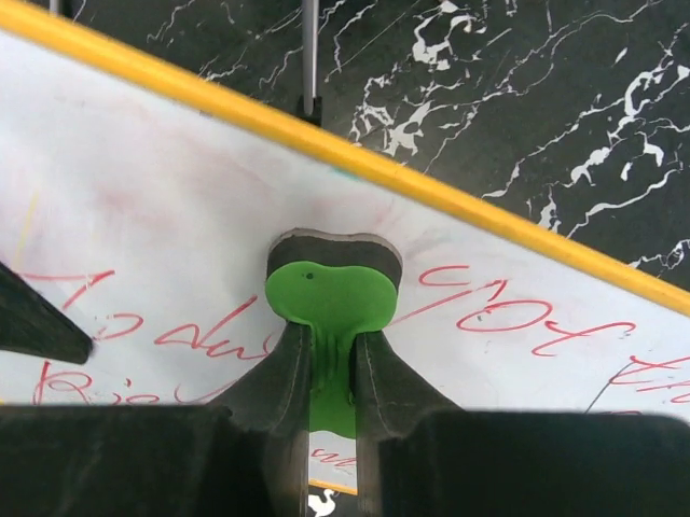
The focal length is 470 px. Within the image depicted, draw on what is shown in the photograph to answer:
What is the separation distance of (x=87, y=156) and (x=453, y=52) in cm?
23.0

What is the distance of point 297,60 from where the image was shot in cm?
27.8

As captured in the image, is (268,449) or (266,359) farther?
(266,359)

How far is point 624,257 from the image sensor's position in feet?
0.95

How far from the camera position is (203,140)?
11.0cm

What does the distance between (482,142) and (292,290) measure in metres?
0.20

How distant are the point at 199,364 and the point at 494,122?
21.7 centimetres

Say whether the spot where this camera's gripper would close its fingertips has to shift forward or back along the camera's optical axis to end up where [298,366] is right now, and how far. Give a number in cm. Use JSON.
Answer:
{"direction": "back", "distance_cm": 5.0}

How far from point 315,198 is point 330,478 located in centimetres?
15.8

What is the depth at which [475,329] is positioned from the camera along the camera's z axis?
0.15 meters

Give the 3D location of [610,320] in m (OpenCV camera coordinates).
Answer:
(0.080, 0.019, 0.141)

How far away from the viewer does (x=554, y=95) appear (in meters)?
0.28

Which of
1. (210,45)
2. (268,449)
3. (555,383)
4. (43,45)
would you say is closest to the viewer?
(268,449)

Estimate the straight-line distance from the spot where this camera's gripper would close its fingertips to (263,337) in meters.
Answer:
0.03

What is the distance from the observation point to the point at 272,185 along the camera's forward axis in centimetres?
11.9

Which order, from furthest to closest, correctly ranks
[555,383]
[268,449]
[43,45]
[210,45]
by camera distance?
1. [210,45]
2. [555,383]
3. [43,45]
4. [268,449]

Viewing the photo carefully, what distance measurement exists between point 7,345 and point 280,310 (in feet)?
0.38

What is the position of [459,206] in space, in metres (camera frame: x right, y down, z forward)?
(0.029, -0.013, 0.120)

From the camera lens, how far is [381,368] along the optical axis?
0.10 m

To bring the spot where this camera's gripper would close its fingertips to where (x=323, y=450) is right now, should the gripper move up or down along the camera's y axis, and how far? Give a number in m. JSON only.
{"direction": "down", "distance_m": 0.063}

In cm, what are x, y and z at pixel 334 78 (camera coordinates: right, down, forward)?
(-0.6, -10.8, 27.9)

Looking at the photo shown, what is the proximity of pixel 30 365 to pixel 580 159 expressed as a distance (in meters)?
0.31

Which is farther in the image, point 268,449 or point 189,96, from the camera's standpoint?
point 189,96

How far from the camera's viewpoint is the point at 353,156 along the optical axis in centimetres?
11.4

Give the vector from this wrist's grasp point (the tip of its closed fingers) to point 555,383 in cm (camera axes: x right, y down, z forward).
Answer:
(8.2, 2.4, 1.2)

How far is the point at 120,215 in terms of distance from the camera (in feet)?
0.42

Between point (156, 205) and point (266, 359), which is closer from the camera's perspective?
point (266, 359)
